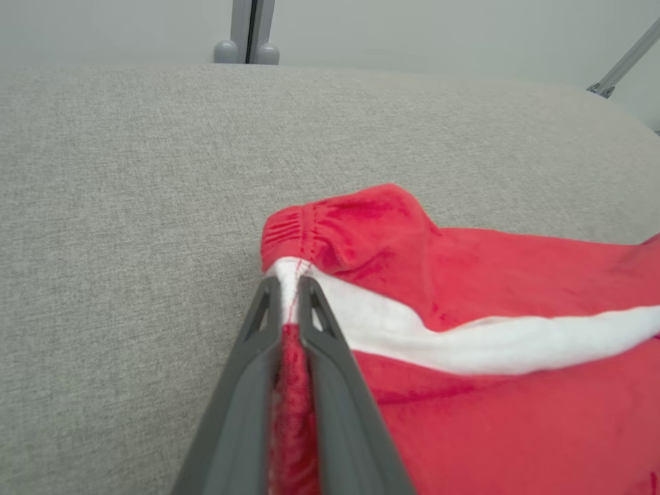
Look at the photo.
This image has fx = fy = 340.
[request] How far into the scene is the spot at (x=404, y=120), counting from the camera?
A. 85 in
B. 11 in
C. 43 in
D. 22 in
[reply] B
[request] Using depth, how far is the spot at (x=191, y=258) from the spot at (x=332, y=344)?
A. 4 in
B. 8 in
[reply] A
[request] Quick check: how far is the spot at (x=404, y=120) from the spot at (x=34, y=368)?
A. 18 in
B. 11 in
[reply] B
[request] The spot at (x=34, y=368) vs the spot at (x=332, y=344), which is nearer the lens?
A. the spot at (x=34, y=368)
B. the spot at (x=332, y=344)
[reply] B
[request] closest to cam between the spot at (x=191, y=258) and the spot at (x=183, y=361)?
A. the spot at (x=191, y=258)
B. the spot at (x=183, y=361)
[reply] B
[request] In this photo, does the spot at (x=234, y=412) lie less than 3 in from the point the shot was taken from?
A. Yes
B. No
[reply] A
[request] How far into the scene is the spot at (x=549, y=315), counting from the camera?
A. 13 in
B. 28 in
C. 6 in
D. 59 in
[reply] C
